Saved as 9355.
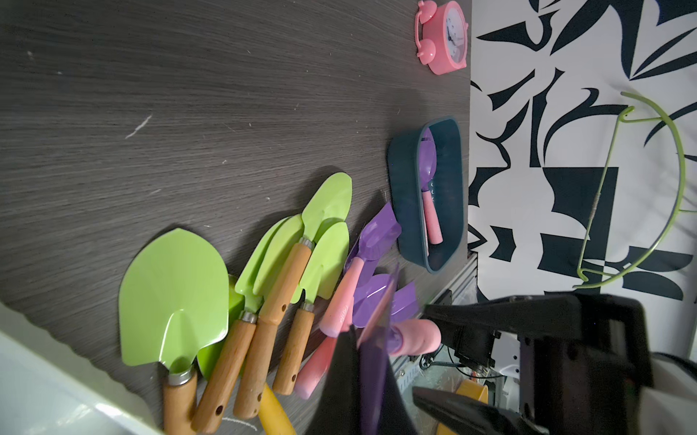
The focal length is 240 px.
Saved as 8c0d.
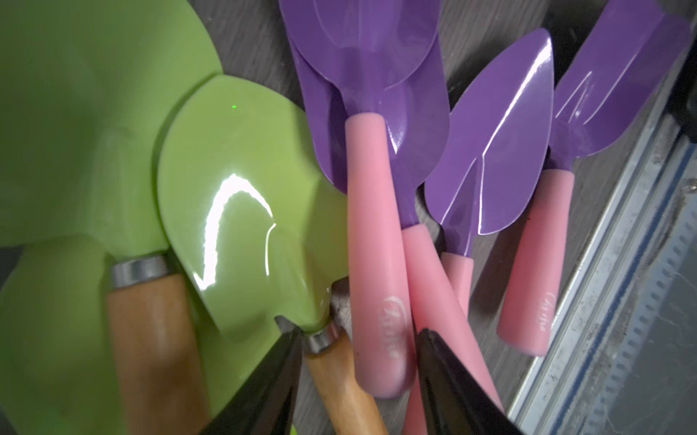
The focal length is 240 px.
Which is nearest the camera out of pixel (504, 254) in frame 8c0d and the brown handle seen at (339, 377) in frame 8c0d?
The brown handle seen at (339, 377) in frame 8c0d.

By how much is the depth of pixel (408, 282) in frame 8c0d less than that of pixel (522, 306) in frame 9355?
34 millimetres.

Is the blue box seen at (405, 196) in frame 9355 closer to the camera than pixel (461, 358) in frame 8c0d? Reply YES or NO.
NO.

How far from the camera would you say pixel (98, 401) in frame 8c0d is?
88 millimetres.

